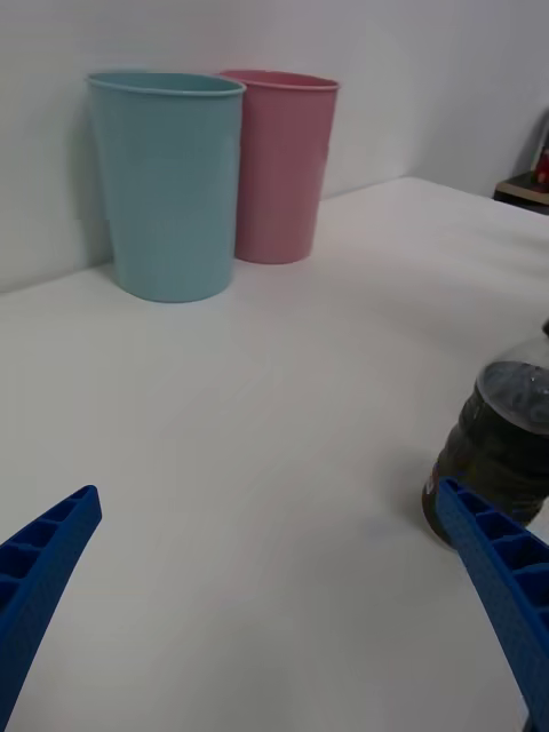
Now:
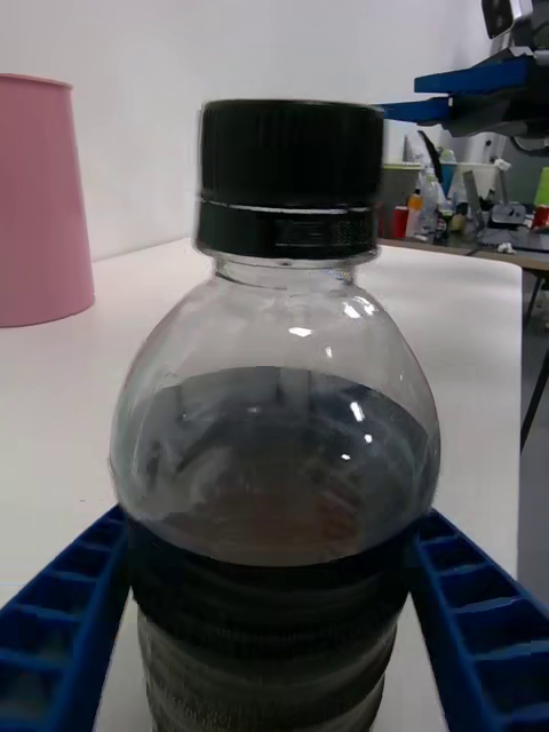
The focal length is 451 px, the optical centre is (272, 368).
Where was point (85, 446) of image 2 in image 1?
[346, 365]
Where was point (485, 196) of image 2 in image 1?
out of view
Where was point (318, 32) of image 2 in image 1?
out of view
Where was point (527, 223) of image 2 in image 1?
out of view
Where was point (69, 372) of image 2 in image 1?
[317, 310]
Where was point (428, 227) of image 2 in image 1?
out of view
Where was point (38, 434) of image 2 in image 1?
[314, 351]
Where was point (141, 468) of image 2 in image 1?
[507, 400]
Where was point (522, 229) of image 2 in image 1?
out of view
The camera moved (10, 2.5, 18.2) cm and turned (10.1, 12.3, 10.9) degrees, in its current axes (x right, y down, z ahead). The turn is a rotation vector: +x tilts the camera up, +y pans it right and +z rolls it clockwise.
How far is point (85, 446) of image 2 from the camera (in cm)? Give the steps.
Match in image 1: (346, 365)
Lens distortion: small
Without the rotation = (346, 365) rotated by (-10.1, -12.3, -10.9) degrees = (255, 440)
Parallax in x = 255 - 85 = 170 px
Pixels from centre = 255 - 272 = -17 px
Depth = (focal length * move right - pixels from centre * move ahead) / parallax = (451 * 10 - (-17) * 18.2) / 170 = (4510 - (-309.4)) / 170 = 4819.4 / 170 = 28.3 cm
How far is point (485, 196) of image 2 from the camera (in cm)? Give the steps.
Match in image 1: out of view, so can't triangulate
Depth by eye ≈ 268.6 cm
